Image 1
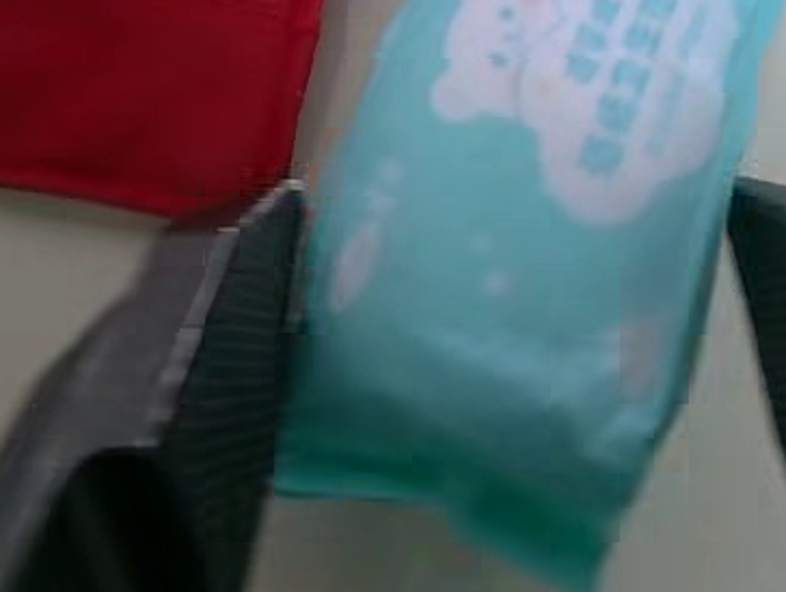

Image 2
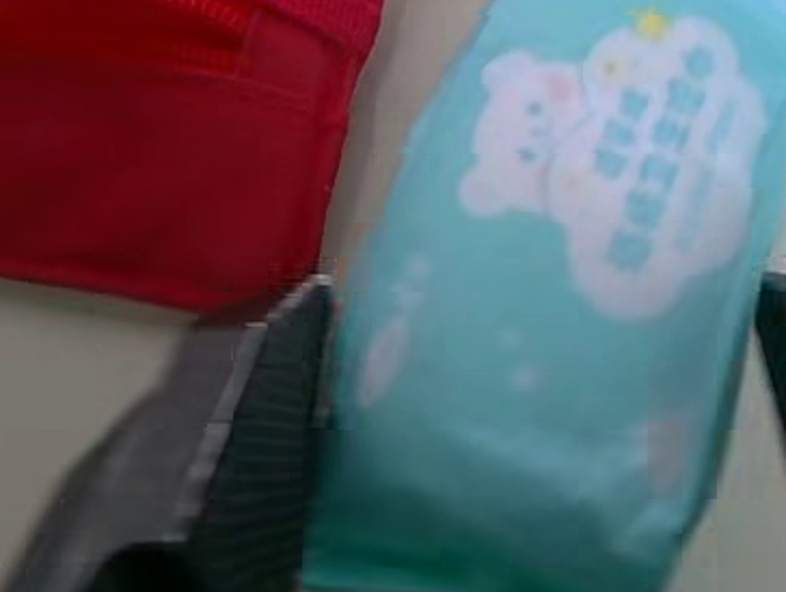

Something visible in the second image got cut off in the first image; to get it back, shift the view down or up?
up
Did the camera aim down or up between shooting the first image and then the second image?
up
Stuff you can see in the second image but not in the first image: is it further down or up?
up
